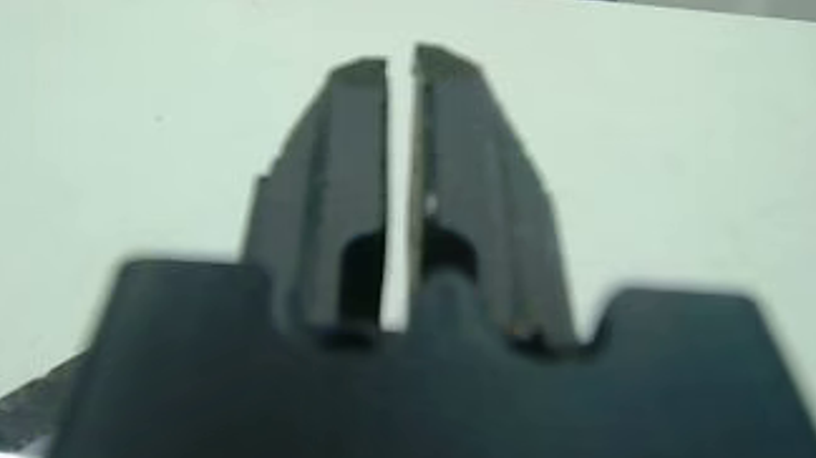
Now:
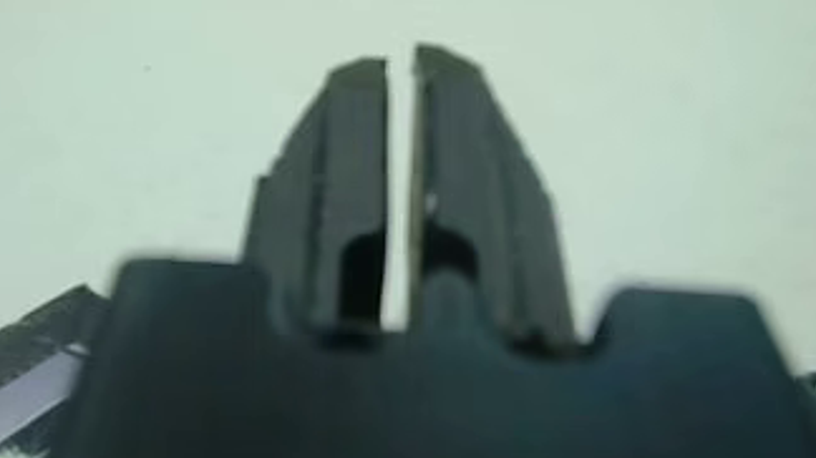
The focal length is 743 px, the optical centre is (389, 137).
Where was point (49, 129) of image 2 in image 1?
[52, 170]
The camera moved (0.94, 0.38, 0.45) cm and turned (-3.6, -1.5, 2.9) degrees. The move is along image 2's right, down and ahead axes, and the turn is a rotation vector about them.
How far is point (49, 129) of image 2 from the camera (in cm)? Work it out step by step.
In image 1: (52, 170)
Lens distortion: small
Without the rotation = (52, 170) rotated by (3.6, 1.5, -2.9) degrees = (77, 139)
Disparity in x = 77 - 49 = 28 px
Pixels from centre = 77 - 389 = -312 px
Depth = (focal length * move right - pixels from centre * move ahead) / disparity = (743 * 0.94 - (-312) * 0.45) / 28 = (698.42 - (-140.4)) / 28 = 838.82 / 28 = 30.0 cm
